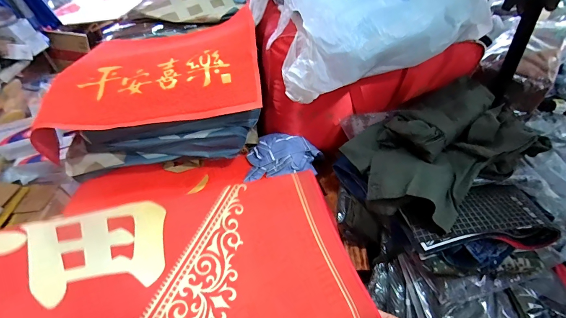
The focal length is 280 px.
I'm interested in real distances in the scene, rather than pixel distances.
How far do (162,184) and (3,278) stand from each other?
0.57 meters

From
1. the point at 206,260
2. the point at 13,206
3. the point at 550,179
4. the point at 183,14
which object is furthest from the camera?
the point at 13,206

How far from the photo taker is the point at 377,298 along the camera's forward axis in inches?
26.19

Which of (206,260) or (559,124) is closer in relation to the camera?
(206,260)

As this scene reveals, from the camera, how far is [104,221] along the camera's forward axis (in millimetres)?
402

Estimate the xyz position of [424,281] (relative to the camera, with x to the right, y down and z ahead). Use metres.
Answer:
(0.308, 0.268, 0.619)

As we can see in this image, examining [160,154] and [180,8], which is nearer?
[160,154]

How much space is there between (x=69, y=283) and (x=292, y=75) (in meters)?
0.56

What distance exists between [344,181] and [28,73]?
7.338 ft

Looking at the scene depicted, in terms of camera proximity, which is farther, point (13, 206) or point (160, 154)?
point (13, 206)

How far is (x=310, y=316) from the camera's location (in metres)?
0.43

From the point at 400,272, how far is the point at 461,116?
0.38 meters

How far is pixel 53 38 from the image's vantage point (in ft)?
6.19

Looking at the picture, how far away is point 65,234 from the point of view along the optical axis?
36.5cm

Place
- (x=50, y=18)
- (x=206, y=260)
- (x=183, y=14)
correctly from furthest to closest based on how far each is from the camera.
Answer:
1. (x=50, y=18)
2. (x=183, y=14)
3. (x=206, y=260)

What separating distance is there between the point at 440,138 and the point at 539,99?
42.1 cm

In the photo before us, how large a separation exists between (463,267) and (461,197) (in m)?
0.14

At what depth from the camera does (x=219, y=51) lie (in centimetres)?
77.5

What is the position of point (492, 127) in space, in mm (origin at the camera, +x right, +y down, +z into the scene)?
(440, -67, 597)

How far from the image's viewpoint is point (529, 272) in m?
0.64

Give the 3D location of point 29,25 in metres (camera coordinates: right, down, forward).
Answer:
(-1.572, -0.829, 1.759)

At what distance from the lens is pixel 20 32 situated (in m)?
1.73

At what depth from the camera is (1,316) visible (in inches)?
10.90
